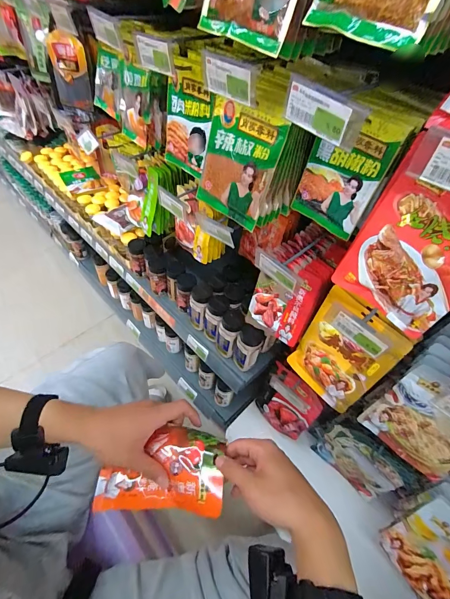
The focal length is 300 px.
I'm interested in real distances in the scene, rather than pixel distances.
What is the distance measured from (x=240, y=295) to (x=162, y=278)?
0.250 meters

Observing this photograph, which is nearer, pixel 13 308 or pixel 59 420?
pixel 59 420

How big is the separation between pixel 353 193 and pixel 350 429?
1.832 ft

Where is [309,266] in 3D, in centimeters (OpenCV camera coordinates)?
(16.5, -6.5, 58.0)

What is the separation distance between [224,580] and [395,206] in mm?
560

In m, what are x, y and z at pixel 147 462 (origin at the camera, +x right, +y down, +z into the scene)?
(-0.103, 0.216, 0.397)

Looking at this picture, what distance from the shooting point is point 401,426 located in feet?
1.791

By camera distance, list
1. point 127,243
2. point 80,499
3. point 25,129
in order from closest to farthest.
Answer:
point 80,499 → point 127,243 → point 25,129

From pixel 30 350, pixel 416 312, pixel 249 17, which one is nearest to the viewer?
pixel 249 17

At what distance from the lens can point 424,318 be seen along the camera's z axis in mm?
437

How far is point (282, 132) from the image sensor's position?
444 mm

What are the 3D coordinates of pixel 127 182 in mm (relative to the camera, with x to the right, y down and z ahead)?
(-314, -375, 942)

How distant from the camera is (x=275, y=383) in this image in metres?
0.724

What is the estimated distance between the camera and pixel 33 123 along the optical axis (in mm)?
1187

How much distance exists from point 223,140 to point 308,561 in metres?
0.566

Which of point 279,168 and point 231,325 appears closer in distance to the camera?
point 279,168

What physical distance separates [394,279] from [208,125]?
1.396 feet

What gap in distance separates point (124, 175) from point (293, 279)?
0.694 meters

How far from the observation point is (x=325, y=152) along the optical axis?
0.464 m

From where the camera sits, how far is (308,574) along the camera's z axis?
26.8 cm

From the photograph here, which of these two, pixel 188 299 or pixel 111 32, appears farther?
pixel 188 299

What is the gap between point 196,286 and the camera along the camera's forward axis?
0.832 m

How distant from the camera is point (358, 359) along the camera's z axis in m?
0.548
